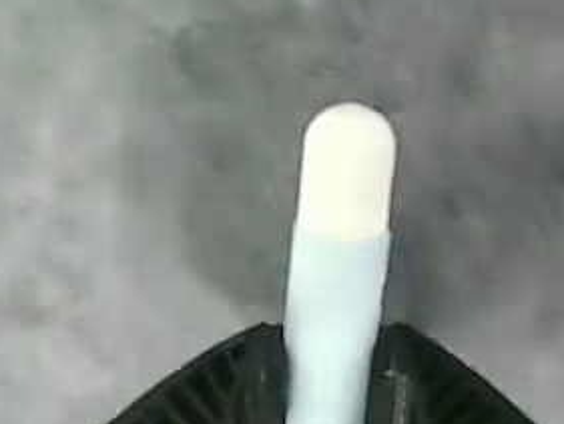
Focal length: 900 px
(1) Compared to the spot at (464,7), how much farther from the lens is the spot at (161,280)?
Solution: 2.1 centimetres
(2) How much further away from here is the spot at (71,262) than the spot at (462,414)?
Solution: 2.3 centimetres
(3) How far does the spot at (23,59) lie from the point of view of this shot?
Solution: 12.1 centimetres
(4) Camera distance of the spot at (103,344)?
Solution: 13.4 centimetres
(5) depth from camera for the spot at (33,129)
Solution: 12.4 centimetres
(6) what's the real distance the spot at (71,262) to the spot at (103,344)
Solution: 1.3 centimetres
